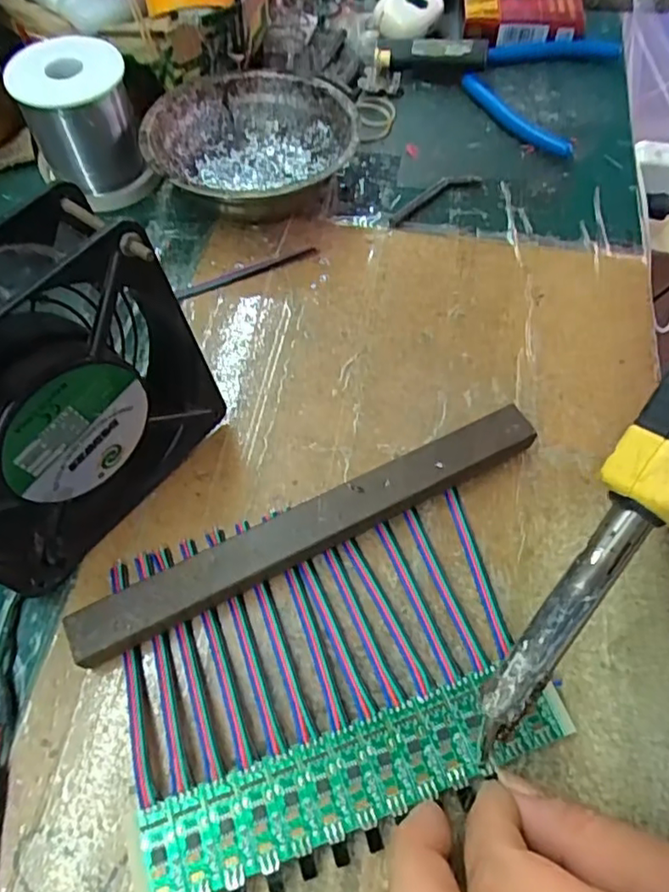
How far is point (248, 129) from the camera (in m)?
0.347
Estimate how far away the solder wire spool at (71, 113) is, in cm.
36.4
